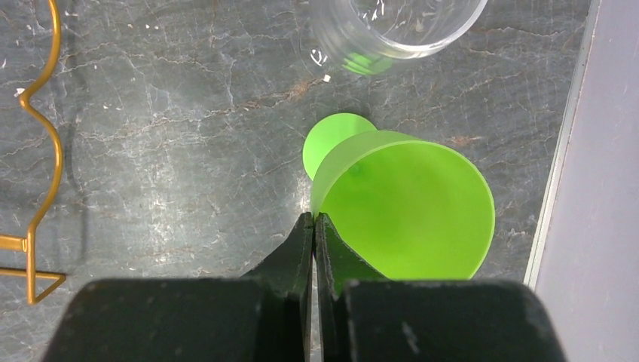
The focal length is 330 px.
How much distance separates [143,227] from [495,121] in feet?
1.17

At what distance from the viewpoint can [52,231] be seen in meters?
0.30

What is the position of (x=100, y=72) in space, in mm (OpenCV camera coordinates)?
(-183, -92, 271)

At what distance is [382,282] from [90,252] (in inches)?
14.07

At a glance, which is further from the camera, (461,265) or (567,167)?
(567,167)

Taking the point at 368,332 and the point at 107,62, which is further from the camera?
the point at 107,62

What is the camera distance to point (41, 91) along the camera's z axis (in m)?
0.27

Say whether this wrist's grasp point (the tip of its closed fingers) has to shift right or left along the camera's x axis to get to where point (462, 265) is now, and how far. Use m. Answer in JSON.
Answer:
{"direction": "right", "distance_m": 0.068}

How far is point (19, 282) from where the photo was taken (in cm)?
30.7

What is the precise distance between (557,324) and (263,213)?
382 millimetres

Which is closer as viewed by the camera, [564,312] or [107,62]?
[107,62]

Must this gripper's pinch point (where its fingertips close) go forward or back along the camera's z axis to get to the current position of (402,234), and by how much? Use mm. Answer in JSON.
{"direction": "forward", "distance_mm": 31}

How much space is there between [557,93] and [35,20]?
46.8 centimetres

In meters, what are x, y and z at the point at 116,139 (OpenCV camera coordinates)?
(-0.178, -0.037, 0.286)

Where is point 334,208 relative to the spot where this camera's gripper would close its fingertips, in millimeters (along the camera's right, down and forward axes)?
(11, -2, 38)

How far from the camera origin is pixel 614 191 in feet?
1.07

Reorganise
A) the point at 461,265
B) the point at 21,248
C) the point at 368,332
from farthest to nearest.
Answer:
the point at 21,248 → the point at 461,265 → the point at 368,332

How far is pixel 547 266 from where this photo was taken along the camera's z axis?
1.313 ft

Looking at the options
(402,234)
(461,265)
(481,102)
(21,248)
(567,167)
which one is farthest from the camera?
(567,167)

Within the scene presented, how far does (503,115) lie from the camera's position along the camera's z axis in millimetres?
319

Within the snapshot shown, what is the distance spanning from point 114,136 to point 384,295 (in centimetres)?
31.7

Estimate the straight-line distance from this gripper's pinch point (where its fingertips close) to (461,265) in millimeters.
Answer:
72

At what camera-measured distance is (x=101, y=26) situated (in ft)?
0.86

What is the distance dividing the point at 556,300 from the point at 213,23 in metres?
0.49

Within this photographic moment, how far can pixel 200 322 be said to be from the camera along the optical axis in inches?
1.24

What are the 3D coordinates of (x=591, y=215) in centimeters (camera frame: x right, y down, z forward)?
(29.7, 3.6, 34.9)

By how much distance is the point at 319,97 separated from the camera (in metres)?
0.30
